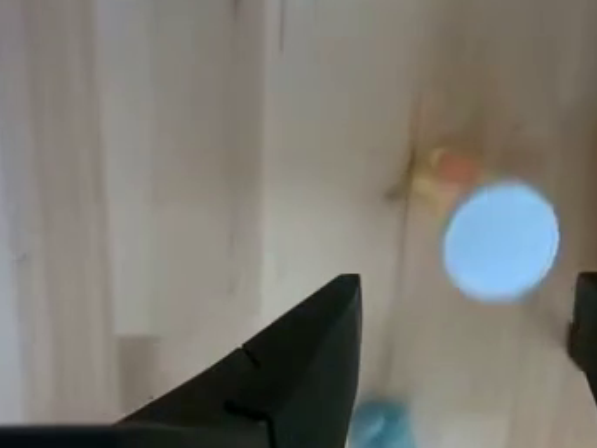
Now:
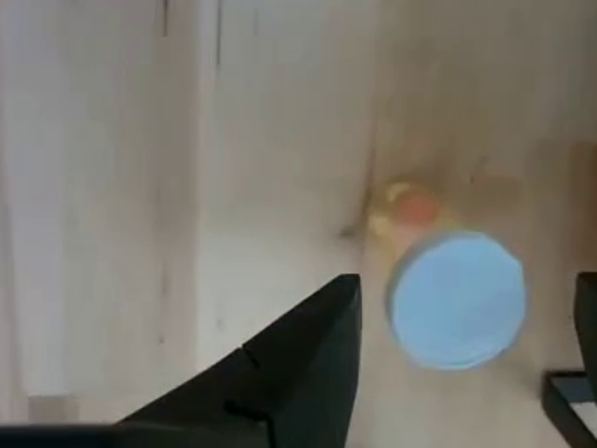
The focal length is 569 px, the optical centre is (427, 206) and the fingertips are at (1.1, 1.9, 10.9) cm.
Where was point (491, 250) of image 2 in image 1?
[527, 201]
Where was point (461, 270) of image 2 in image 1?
[498, 221]
